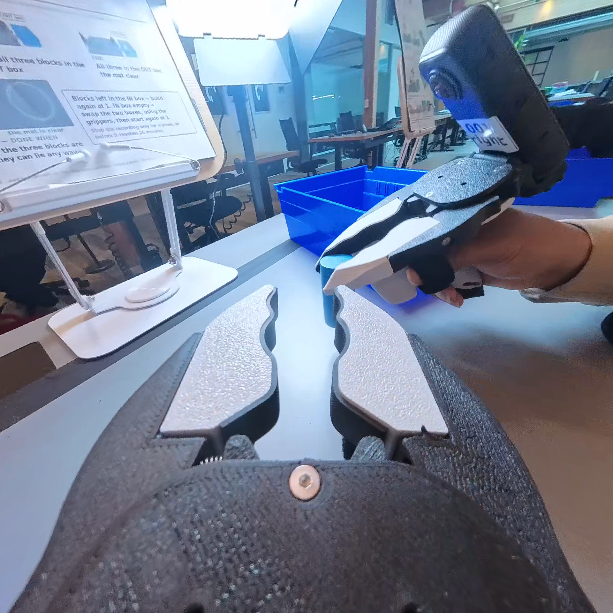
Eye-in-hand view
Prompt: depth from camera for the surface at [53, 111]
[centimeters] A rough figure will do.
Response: About 24 centimeters.

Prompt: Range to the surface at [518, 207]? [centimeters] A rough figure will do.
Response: The camera is 61 centimeters from the surface at [518, 207].

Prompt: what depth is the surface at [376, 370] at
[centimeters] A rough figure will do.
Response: Estimated at 8 centimeters.

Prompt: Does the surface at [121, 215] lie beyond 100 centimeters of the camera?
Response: Yes.

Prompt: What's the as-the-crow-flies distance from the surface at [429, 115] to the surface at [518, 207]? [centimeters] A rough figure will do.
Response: approx 65 centimeters

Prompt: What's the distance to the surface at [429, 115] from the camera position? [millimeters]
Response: I'd say 1008 millimeters.

